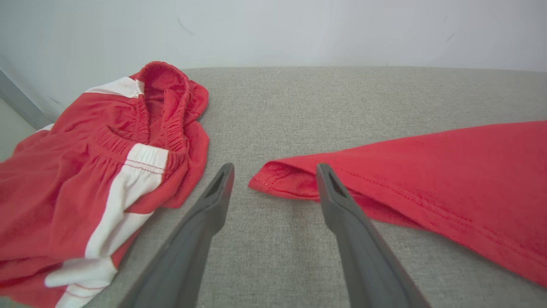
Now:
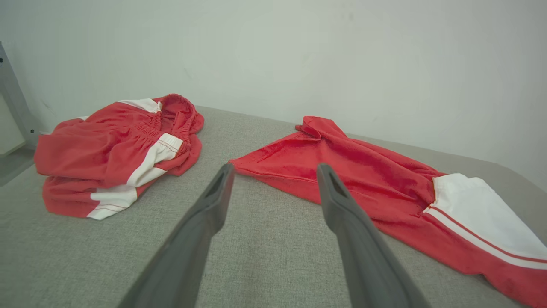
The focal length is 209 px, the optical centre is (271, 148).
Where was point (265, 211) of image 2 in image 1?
[331, 263]
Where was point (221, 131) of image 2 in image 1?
[236, 105]
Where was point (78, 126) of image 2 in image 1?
[37, 146]
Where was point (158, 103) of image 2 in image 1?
[136, 83]
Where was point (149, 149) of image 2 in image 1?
[113, 182]
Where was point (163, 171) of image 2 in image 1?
[146, 215]
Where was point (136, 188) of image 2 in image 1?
[110, 256]
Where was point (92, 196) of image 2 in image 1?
[47, 282]
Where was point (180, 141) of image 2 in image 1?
[164, 152]
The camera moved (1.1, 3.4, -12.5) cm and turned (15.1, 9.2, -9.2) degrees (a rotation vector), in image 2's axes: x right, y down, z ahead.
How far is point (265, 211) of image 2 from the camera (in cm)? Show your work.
Match in image 1: (331, 263)
Lens distortion: small
Corrected for the turn = (331, 263) rotated by (-15.1, -9.2, 9.2) degrees = (278, 352)
Disparity in y = 352 - 211 = 141 px
Pixels from centre = 352 - 148 = 204 px
Depth = (focal length × move down - pixels from centre × move ahead) / disparity = (209 × 3.4 - 204 × (-12.5)) / 141 = (710.6 - (-2550)) / 141 = 3260.6 / 141 = 23.1 cm
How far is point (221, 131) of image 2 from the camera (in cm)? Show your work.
Match in image 1: (236, 105)
Lens distortion: small
Corrected for the turn = (236, 105) rotated by (-15.1, -9.2, 9.2) degrees = (205, 152)
Disparity in y = 152 - 131 = 21 px
Pixels from centre = 152 - 148 = 4 px
Depth = (focal length × move down - pixels from centre × move ahead) / disparity = (209 × 3.4 - 4 × (-12.5)) / 21 = (710.6 - (-50)) / 21 = 760.6 / 21 = 36.2 cm
